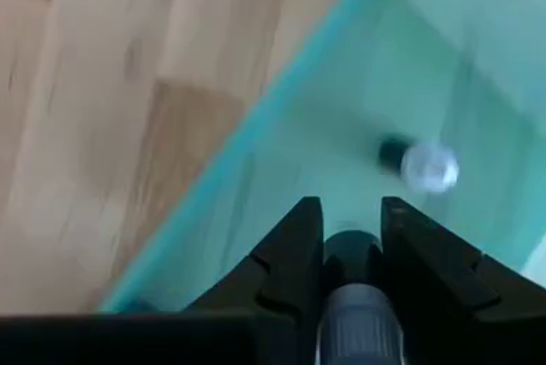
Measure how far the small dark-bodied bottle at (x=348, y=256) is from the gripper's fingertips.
About 1.7 centimeters from the small dark-bodied bottle at (x=348, y=256).
